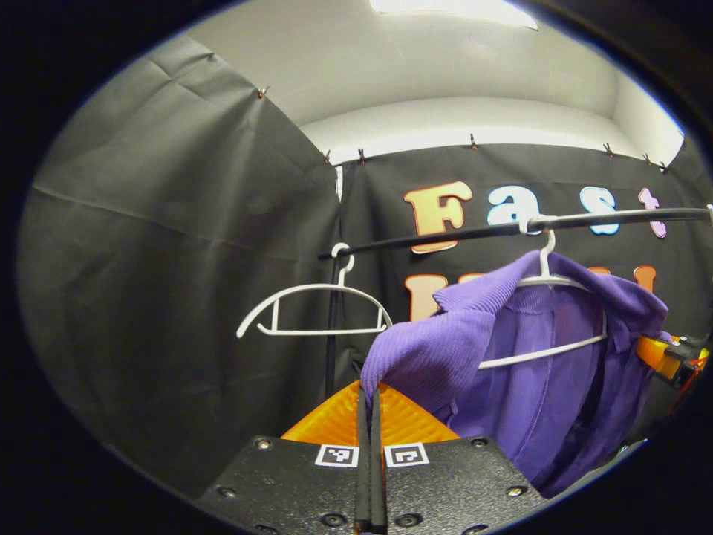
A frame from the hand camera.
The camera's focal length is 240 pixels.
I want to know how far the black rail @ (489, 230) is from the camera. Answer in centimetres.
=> 27.0 cm.
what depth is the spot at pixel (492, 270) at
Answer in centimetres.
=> 72.4 cm.
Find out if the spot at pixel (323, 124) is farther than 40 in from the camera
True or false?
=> True.
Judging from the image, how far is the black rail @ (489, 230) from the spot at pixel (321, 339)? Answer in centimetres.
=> 69.1 cm.
